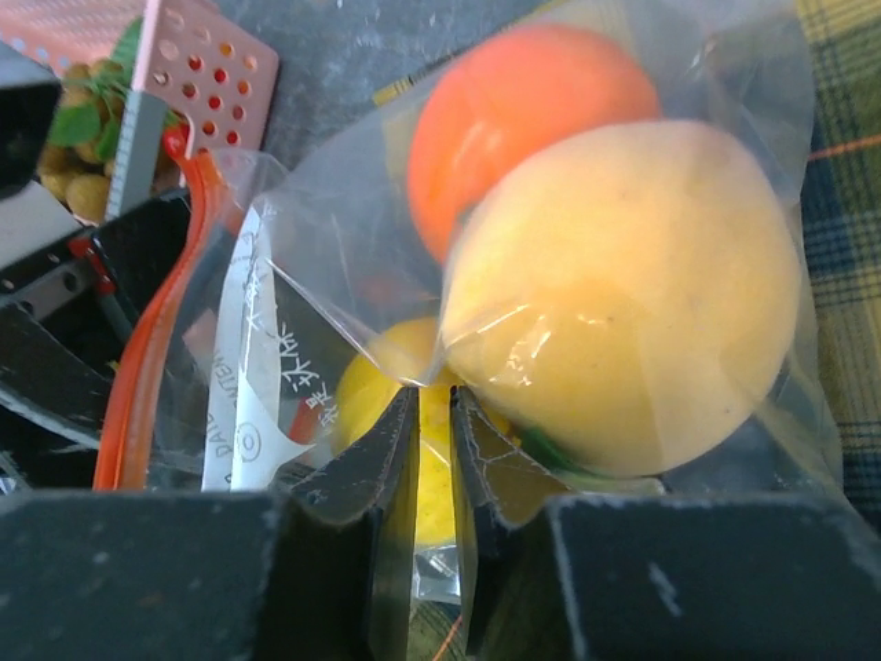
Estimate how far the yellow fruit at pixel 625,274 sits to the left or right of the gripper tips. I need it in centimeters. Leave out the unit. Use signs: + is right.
+4.0
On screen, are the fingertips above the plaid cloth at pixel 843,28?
no
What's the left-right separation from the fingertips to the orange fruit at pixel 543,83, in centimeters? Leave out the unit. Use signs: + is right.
+3.0
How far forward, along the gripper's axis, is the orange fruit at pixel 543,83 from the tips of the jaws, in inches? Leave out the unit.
2.5
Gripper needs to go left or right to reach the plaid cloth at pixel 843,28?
right
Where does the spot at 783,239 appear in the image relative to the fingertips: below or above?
above
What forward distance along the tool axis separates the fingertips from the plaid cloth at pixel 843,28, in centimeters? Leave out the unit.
9.5
